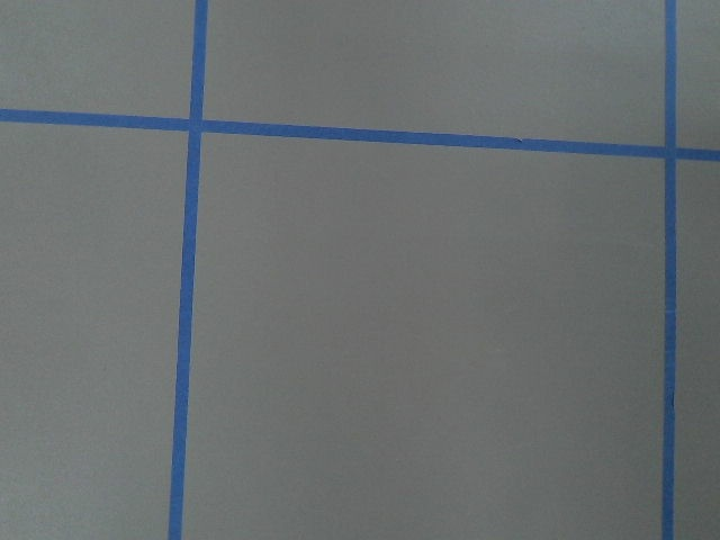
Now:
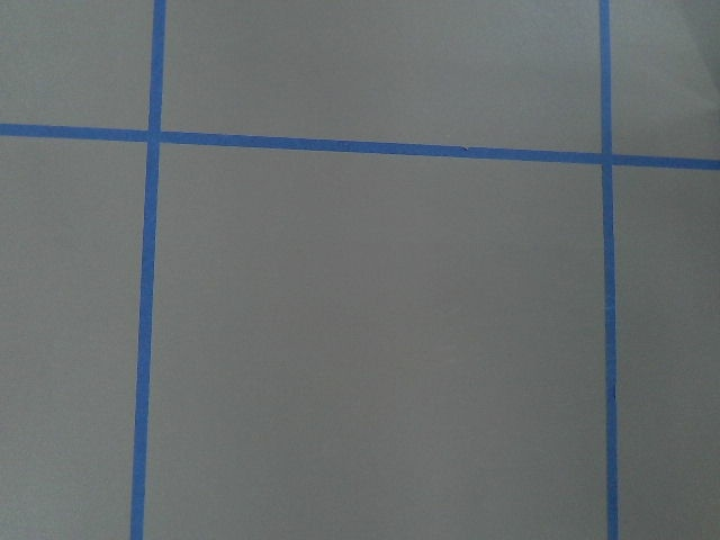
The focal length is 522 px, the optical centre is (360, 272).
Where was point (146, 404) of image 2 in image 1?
[186, 402]
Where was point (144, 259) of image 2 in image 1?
[185, 253]
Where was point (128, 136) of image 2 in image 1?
[169, 125]
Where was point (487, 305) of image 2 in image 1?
[540, 306]
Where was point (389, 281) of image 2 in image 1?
[437, 280]
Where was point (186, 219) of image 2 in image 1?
[227, 212]
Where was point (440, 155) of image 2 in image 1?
[493, 147]
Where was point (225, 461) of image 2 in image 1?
[265, 463]
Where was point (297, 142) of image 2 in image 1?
[343, 132]
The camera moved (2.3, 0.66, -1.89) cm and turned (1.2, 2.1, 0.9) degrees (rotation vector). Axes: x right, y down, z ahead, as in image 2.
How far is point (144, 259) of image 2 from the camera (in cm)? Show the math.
In image 1: (185, 253)
Lens distortion: small
Corrected for the turn = (185, 253) rotated by (-1.2, -2.1, -0.9) degrees = (163, 267)
Shift in x = 163 − 144 = 19 px
Pixels from centre = 163 − 360 = -197 px
Depth = (focal length × move right − pixels from centre × move ahead) ÷ shift = (522 × 2.3 − (-197) × (-1.89)) ÷ 19 = (1200.6 − 372.33) ÷ 19 = 828.27 ÷ 19 = 43.6 cm
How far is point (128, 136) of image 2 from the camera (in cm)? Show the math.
In image 1: (169, 125)
Lens distortion: small
Corrected for the turn = (169, 125) rotated by (-1.2, -2.1, -0.9) degrees = (146, 138)
Shift in x = 146 − 128 = 18 px
Pixels from centre = 146 − 360 = -214 px
Depth = (focal length × move right − pixels from centre × move ahead) ÷ shift = (522 × 2.3 − (-214) × (-1.89)) ÷ 18 = (1200.6 − 404.46) ÷ 18 = 796.14 ÷ 18 = 44.2 cm
